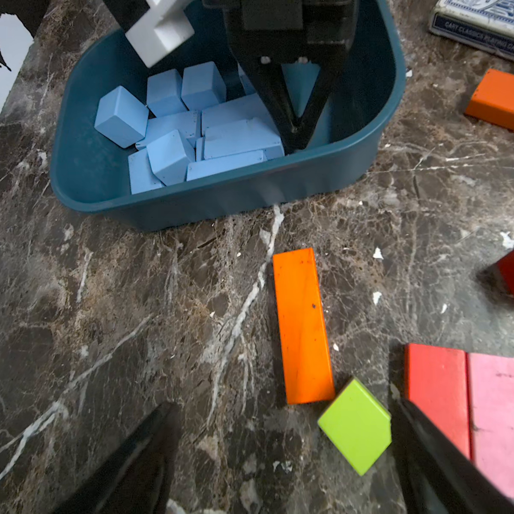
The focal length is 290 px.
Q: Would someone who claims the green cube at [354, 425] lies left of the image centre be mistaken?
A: yes
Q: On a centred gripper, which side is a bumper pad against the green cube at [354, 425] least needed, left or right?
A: left
